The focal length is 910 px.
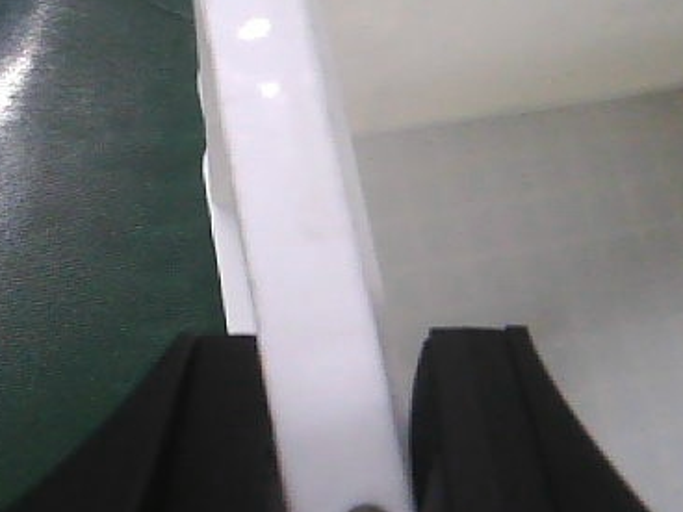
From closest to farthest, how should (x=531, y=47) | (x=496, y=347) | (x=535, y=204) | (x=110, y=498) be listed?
1. (x=110, y=498)
2. (x=496, y=347)
3. (x=531, y=47)
4. (x=535, y=204)

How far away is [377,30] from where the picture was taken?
254 millimetres

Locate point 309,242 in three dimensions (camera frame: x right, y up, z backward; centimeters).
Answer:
(-0.4, 0.2, -11.0)

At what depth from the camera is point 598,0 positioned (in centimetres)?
26.2

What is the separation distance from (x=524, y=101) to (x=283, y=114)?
0.240 metres

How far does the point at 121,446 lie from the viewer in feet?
0.294

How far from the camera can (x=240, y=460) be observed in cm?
9.2

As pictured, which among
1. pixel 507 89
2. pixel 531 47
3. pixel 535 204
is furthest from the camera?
pixel 535 204

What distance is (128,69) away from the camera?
0.361m

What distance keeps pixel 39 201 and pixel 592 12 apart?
8.14 inches

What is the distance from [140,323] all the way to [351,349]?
0.784 feet

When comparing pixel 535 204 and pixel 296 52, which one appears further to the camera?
pixel 535 204

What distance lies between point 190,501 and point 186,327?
0.820 feet

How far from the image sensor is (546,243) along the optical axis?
34.6cm

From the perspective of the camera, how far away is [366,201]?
34.6cm

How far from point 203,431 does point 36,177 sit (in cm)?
27.1

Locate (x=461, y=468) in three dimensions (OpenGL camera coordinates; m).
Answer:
(0.011, -0.020, -0.088)

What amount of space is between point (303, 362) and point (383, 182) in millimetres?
246

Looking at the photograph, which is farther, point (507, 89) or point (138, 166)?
point (138, 166)

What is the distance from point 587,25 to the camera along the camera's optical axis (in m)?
0.279

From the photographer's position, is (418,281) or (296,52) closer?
(296,52)

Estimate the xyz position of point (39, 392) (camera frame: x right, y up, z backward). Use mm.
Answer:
(-102, -46, -322)

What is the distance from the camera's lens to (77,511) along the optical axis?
8.0 centimetres
